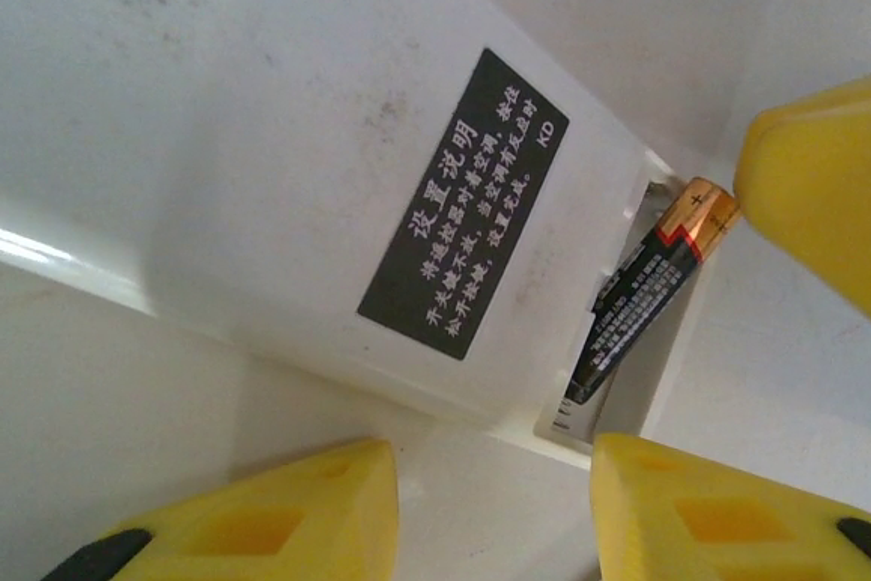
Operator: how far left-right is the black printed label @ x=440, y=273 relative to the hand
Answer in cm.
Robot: 0.7 cm to the left
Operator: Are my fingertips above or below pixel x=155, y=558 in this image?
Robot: above
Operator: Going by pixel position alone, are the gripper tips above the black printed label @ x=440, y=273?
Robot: no
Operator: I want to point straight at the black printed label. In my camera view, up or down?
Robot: up
